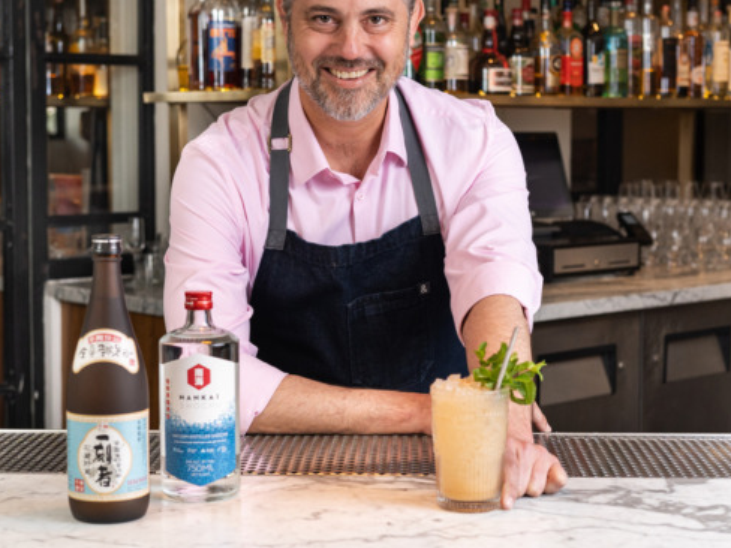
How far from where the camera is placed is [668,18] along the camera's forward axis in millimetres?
4338

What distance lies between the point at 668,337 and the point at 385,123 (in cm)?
179

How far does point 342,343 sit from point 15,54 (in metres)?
1.75

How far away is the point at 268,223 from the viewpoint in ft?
7.35

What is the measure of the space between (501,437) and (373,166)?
94cm

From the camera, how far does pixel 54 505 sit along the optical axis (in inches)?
56.4

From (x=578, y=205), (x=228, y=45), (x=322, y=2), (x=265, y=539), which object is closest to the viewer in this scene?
(x=265, y=539)

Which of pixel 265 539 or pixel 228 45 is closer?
pixel 265 539

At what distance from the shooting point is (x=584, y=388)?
356 centimetres

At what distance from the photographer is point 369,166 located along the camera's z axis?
2285mm

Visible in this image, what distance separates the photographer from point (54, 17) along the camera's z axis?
12.2ft

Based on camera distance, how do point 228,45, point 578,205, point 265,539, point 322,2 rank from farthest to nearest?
point 578,205
point 228,45
point 322,2
point 265,539

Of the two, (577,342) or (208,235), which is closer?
(208,235)

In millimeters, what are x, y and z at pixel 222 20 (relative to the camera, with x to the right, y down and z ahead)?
(-383, -680, 3479)

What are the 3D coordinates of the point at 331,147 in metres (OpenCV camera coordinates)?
(-0.06, -0.22, 2.28)

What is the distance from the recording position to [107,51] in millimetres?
3842

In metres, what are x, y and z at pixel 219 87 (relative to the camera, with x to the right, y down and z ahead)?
(-0.39, -0.50, 3.50)

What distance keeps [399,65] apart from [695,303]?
6.58ft

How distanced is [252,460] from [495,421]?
1.20 feet

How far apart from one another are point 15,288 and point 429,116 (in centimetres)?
178

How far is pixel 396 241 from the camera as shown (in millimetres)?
2291

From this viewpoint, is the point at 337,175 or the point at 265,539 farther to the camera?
the point at 337,175

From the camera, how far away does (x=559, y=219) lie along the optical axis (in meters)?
4.19
